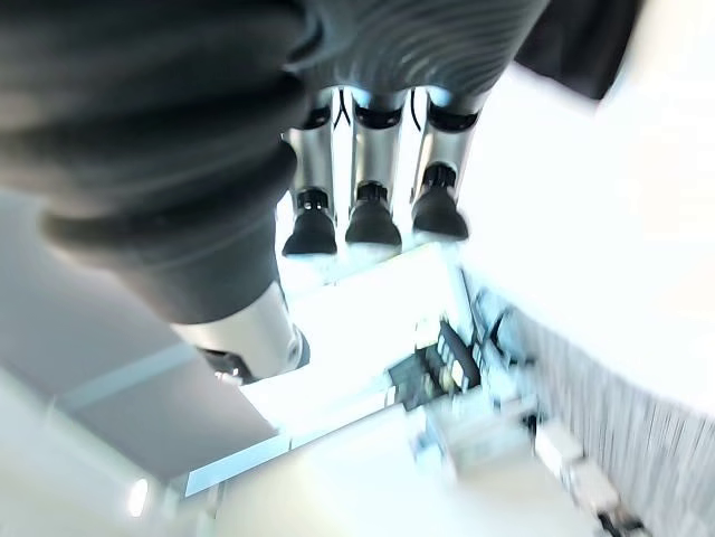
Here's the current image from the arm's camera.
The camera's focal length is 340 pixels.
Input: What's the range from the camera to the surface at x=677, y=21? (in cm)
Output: 35.3
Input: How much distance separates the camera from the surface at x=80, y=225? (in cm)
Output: 6.8
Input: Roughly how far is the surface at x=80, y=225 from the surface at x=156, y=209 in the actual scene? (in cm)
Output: 1.6
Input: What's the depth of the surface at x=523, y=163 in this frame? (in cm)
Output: 68.7
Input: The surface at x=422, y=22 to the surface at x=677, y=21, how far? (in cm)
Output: 49.7
